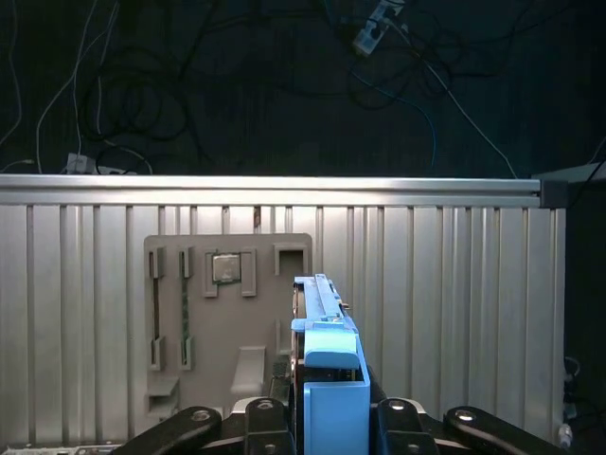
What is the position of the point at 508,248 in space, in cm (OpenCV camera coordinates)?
(27.7, 2.2, 50.0)

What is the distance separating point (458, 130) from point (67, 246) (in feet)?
4.217

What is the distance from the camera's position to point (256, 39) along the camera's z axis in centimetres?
128.2

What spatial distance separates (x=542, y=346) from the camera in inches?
19.89

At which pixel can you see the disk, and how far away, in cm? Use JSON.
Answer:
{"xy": [322, 303], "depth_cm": 15.7}

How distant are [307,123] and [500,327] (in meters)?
0.981

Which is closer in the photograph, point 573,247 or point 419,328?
point 419,328

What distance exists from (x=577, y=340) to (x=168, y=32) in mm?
1801

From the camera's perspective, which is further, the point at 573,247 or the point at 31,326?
the point at 573,247

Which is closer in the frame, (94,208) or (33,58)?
(94,208)

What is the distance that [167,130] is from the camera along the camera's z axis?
50.13 inches

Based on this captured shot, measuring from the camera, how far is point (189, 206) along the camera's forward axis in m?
0.471

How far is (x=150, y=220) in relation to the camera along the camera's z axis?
1.533 ft

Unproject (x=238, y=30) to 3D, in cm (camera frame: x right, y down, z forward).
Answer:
(-22.3, -69.3, 127.7)

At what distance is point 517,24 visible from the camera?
4.405 ft

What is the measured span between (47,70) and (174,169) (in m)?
0.538

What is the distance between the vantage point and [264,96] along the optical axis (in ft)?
4.234

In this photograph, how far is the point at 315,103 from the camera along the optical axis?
4.277ft
